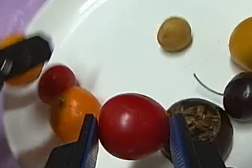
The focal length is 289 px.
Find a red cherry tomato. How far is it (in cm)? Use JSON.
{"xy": [133, 126], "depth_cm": 11.3}
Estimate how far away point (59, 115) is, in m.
0.18
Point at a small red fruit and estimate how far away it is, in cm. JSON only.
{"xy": [57, 82], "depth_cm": 20.8}
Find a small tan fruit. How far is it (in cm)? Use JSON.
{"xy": [174, 34], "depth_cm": 20.6}
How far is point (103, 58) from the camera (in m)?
0.24
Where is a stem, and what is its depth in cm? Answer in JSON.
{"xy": [209, 86], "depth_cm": 19.0}
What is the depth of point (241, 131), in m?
0.16
